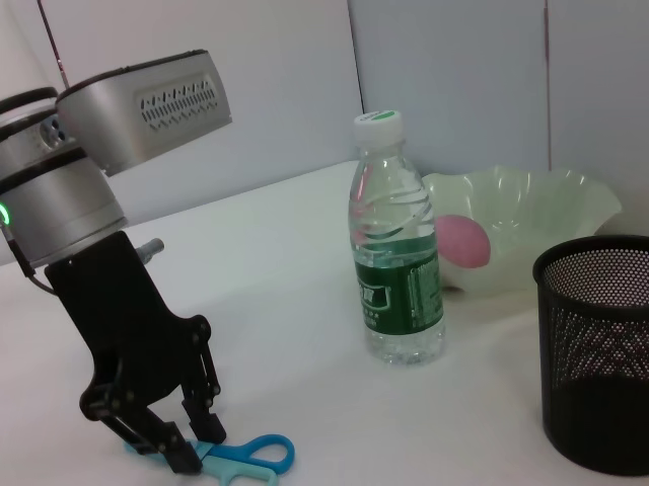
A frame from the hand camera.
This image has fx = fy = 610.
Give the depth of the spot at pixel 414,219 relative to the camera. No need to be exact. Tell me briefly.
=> Depth: 0.40 meters.
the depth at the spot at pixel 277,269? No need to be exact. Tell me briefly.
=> 0.64 meters, roughly.
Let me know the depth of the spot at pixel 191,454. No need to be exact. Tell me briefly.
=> Maybe 0.37 meters.
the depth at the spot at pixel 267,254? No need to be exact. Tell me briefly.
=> It's roughly 0.68 meters from the lens.
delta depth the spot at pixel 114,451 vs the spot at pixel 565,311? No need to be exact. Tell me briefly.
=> Estimated 0.11 meters.
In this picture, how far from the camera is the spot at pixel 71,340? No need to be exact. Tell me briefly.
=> Roughly 0.57 meters from the viewpoint.
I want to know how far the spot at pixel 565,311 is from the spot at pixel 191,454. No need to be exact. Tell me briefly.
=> About 0.23 meters, straight-line.
